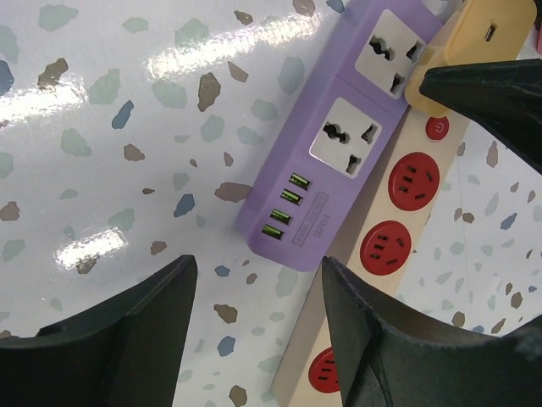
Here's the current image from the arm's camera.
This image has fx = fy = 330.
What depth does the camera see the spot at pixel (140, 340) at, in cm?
approximately 8.4 cm
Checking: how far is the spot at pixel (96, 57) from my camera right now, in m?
approximately 0.160 m
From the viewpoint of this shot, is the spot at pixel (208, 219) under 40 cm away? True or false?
true
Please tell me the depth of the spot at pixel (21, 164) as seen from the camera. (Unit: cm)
approximately 16.2 cm
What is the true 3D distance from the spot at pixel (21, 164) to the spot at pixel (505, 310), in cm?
approximately 39.7 cm
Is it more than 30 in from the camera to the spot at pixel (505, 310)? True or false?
false
